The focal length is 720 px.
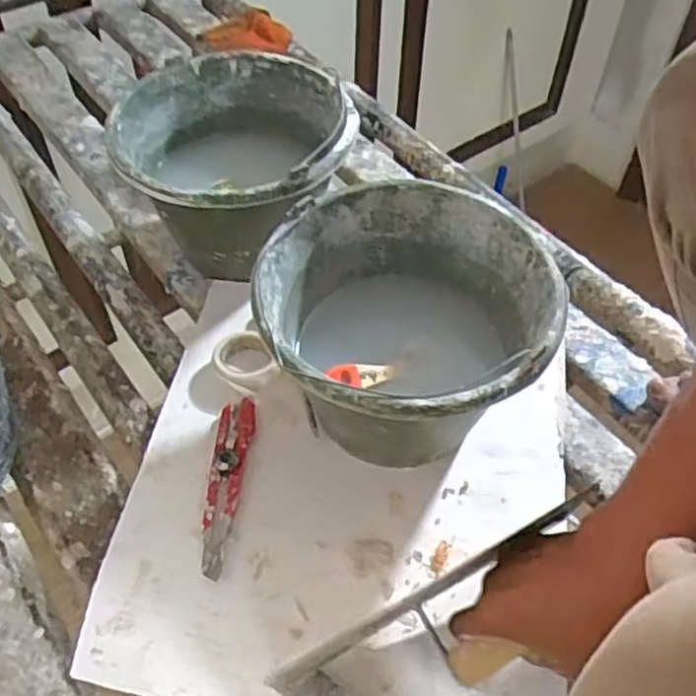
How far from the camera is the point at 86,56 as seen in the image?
1.053 meters

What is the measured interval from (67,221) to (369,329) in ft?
1.280

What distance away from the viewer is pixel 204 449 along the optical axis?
668 millimetres

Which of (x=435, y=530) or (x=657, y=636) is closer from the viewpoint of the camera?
(x=657, y=636)

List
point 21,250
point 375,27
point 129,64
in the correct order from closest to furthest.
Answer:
point 21,250
point 129,64
point 375,27

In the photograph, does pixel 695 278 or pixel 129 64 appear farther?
pixel 129 64

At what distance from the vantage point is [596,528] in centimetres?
44.9

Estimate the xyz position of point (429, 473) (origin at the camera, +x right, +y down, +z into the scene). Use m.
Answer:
(0.074, 0.115, 0.657)

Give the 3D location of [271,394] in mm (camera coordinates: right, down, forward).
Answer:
(-74, 45, 696)

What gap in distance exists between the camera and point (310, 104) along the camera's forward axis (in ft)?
2.584

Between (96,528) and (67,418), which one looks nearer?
(96,528)

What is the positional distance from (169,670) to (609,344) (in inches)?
20.85

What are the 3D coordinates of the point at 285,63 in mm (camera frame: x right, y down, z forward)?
(-68, -308, 780)

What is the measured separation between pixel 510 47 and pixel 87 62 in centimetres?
169.6

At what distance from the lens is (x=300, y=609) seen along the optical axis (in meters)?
0.578

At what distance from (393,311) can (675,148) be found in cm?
35.5

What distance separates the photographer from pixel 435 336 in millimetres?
750

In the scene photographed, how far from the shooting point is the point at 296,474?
650mm

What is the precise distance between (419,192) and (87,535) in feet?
1.401

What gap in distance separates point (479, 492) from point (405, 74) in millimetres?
2058

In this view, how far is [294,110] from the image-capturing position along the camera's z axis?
79.6cm

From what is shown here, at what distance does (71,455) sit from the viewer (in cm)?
68.6

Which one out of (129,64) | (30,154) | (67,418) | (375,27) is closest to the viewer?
(67,418)
